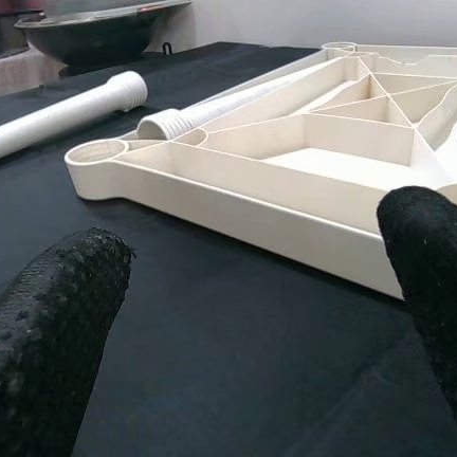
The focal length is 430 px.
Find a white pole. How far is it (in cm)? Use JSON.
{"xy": [125, 91], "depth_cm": 56.7}
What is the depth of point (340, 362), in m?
0.200
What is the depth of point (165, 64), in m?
0.805
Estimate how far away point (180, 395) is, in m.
0.192
